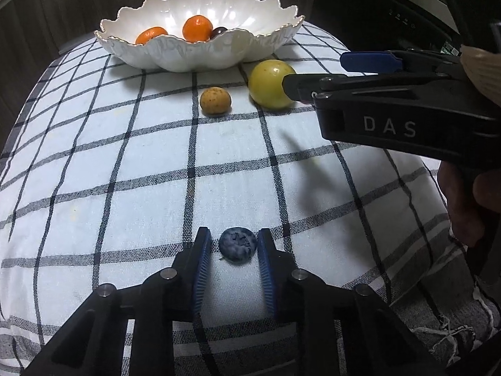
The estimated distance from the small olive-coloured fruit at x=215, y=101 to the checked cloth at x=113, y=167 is 10.1cm.
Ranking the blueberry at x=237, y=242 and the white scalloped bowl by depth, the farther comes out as the white scalloped bowl.
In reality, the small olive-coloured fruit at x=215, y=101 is 2.7cm wide.
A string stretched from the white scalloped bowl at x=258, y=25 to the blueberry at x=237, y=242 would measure 33.9cm.
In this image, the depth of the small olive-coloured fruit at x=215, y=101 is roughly 17.1cm.
